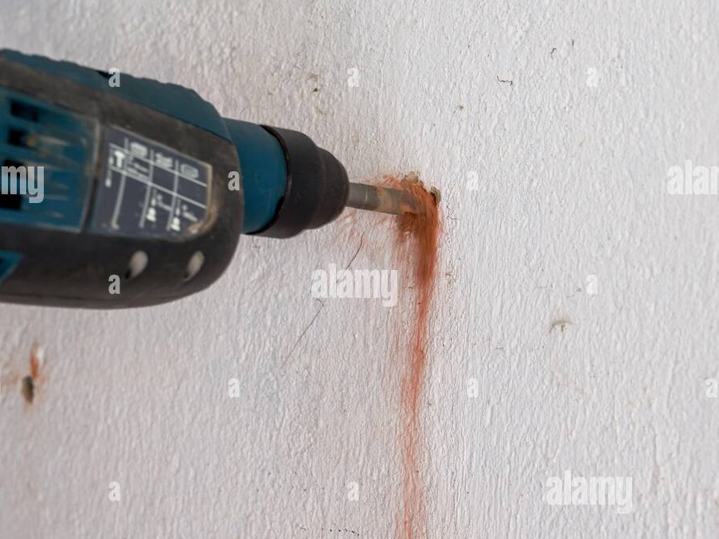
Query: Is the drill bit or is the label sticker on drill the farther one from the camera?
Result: drill bit
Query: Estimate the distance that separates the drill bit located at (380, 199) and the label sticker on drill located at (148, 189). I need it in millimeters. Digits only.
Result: 161
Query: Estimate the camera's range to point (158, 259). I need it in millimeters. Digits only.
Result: 718
